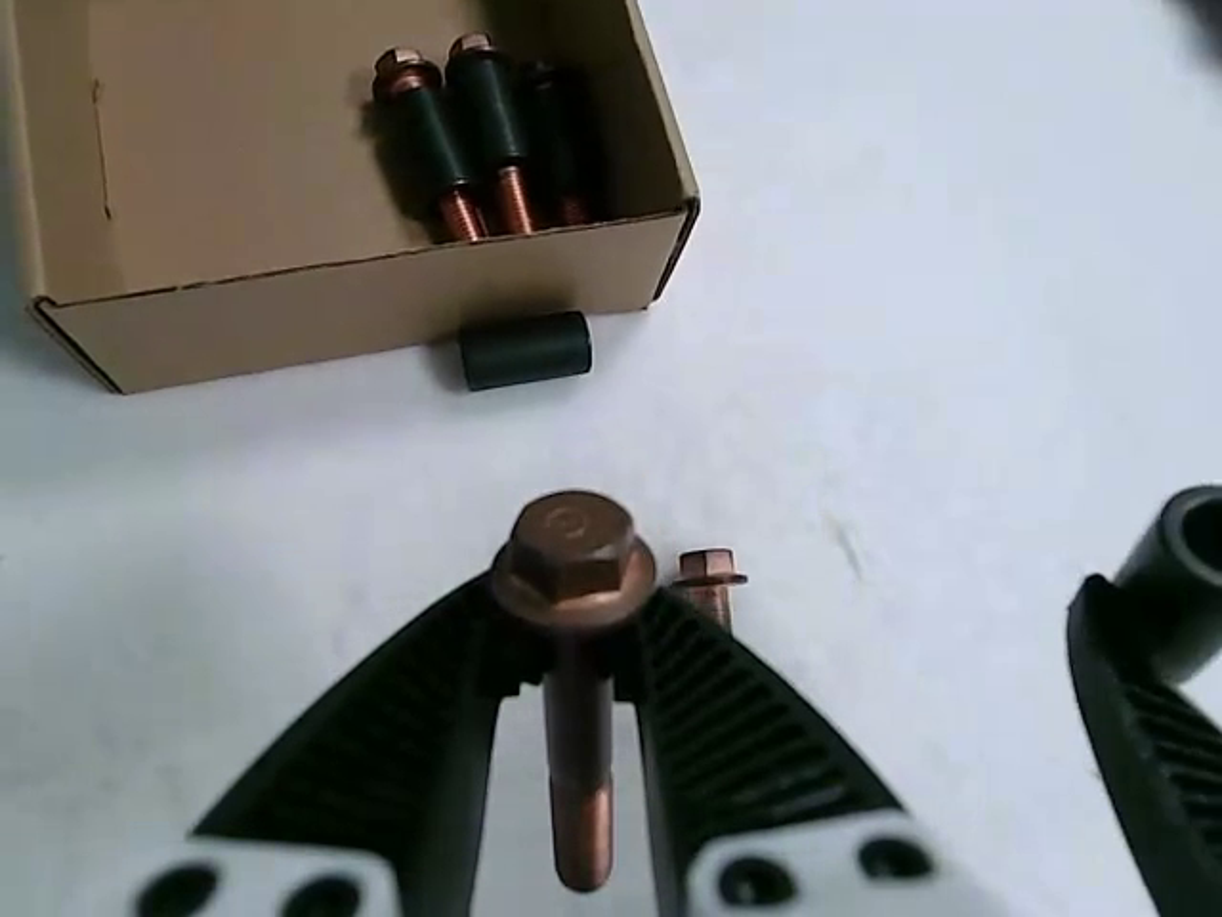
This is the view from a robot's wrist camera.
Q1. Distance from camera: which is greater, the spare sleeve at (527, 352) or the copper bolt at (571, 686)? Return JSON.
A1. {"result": "spare sleeve"}

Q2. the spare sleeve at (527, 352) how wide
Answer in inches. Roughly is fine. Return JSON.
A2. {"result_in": 1}

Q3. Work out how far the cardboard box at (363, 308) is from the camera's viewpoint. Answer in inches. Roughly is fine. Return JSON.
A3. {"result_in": 11}

